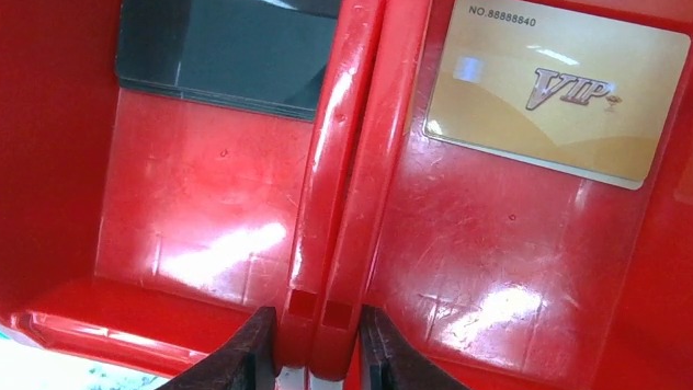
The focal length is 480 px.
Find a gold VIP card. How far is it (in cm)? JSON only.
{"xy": [553, 94], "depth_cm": 18.3}
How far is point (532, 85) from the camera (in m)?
0.183
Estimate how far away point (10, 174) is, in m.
0.159
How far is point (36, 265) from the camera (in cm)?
17.5
